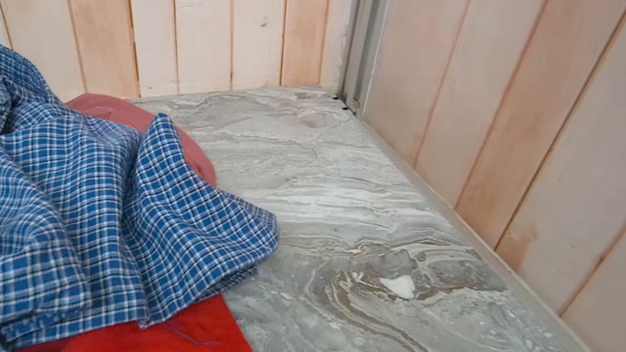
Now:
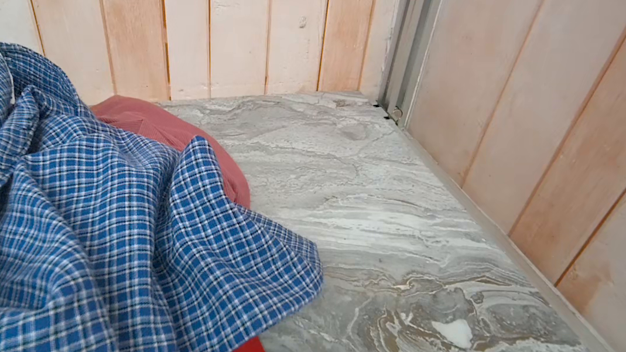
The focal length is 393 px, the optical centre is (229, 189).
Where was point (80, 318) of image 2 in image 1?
[54, 262]
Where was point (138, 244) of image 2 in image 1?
[107, 208]
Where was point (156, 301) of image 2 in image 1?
[125, 256]
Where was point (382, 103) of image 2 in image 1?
[341, 96]
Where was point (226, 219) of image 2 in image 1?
[187, 186]
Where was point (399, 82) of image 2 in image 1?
[355, 75]
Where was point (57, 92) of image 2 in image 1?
[28, 85]
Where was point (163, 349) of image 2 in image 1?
[131, 296]
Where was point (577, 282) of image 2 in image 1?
[512, 244]
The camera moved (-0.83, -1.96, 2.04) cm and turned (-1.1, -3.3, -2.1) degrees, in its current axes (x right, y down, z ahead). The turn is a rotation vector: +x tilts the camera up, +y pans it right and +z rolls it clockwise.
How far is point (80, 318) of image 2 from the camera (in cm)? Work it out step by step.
Match in image 1: (54, 262)
Lens distortion: small, but non-square pixels can throw off triangulation
Estimated depth ≈ 13.0 cm
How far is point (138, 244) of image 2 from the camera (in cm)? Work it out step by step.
Match in image 1: (107, 208)
Lens distortion: small
Corrected for the turn = (107, 208) rotated by (1.1, 3.3, 2.1) degrees = (131, 196)
Parallax in y = 196 - 244 = -48 px
Pixels from centre = 196 - 189 = 7 px
Depth = (focal length * move down - pixels from centre * move ahead) / parallax = (393 * (-1.96) - 7 * 2.04) / (-48) = (-770.28 - 14.28) / (-48) = -784.56 / (-48) = 16.3 cm
